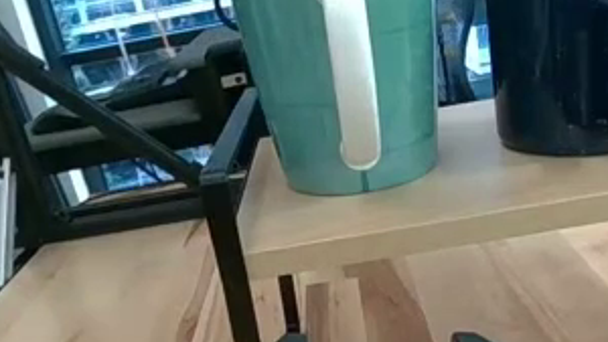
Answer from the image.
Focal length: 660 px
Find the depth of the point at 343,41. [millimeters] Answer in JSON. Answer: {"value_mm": 250}
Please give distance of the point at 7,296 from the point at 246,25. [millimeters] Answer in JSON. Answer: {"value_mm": 478}
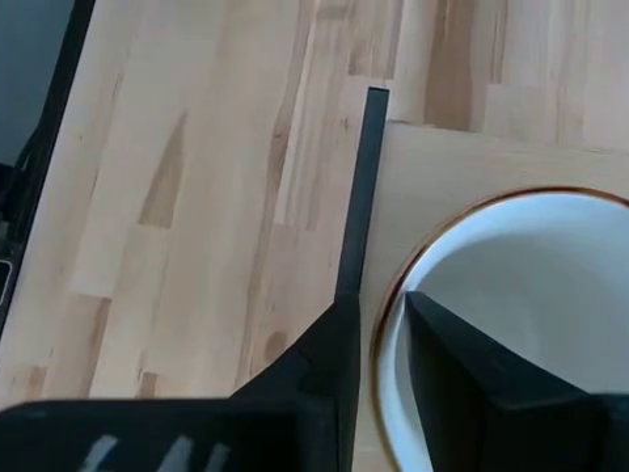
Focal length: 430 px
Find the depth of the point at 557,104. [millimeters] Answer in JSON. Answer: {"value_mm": 371}
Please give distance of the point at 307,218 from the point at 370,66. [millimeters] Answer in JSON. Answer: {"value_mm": 158}
